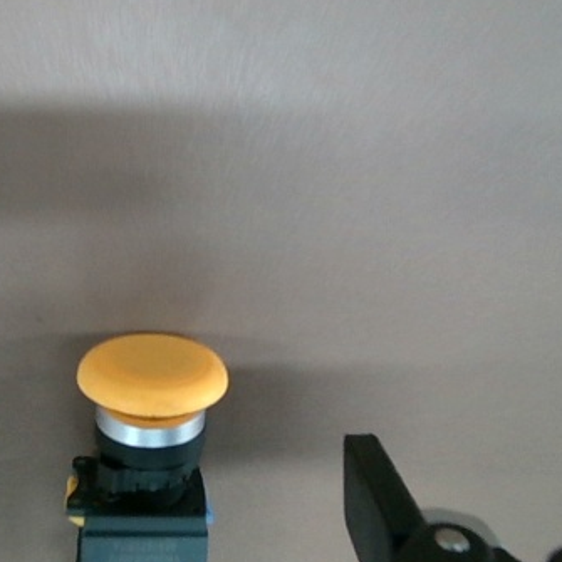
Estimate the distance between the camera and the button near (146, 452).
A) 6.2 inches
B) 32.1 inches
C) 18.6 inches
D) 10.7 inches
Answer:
A)
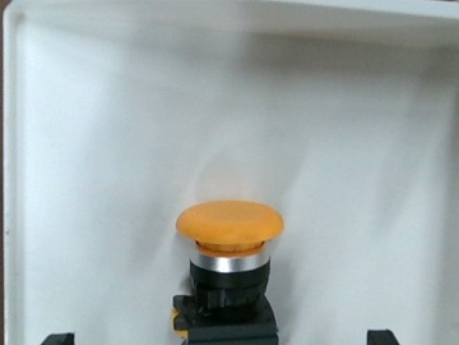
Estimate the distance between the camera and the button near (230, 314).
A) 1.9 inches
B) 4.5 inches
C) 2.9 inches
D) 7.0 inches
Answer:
D)
